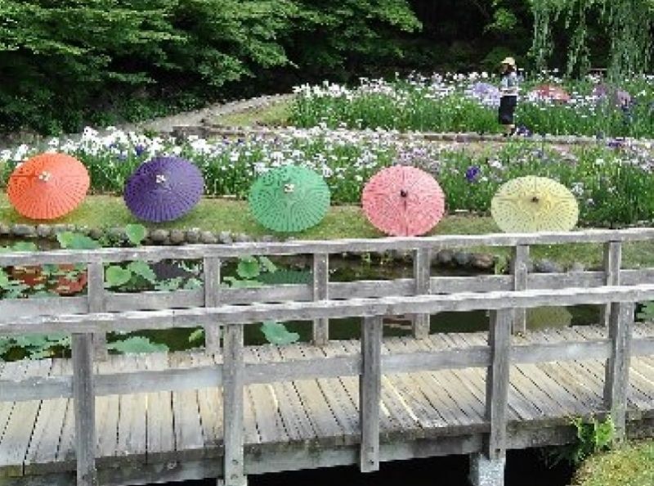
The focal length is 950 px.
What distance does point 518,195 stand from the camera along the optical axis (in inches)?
428

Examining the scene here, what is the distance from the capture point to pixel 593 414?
5.96 meters

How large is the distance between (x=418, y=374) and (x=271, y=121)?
1120 cm

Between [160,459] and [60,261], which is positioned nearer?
[160,459]

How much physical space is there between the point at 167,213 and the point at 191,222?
364 millimetres

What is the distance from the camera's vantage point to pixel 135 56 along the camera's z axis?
861 inches

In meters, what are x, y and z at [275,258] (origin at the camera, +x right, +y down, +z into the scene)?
(-0.63, 0.18, 11.54)

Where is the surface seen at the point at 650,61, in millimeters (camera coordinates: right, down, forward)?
(7081, -3966, 20906)

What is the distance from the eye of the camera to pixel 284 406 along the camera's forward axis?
232 inches

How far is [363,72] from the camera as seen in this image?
86.2 ft

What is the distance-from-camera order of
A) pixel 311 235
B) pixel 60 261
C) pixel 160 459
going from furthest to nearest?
pixel 311 235 > pixel 60 261 > pixel 160 459

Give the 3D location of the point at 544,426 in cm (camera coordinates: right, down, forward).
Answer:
(134, 114, 591)

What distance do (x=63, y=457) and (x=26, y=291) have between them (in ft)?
16.4

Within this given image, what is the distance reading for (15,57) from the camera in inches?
736

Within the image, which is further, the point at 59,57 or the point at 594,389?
the point at 59,57

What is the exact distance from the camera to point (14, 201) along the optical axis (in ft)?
38.9

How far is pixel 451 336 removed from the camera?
293 inches

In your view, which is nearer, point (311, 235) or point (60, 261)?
point (60, 261)

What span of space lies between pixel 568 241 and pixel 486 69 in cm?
1924

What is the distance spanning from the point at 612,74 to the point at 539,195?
1982 mm

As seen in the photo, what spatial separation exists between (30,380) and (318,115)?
11599 mm

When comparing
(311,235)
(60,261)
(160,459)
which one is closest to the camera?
(160,459)

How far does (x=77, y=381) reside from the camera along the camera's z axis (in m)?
5.10
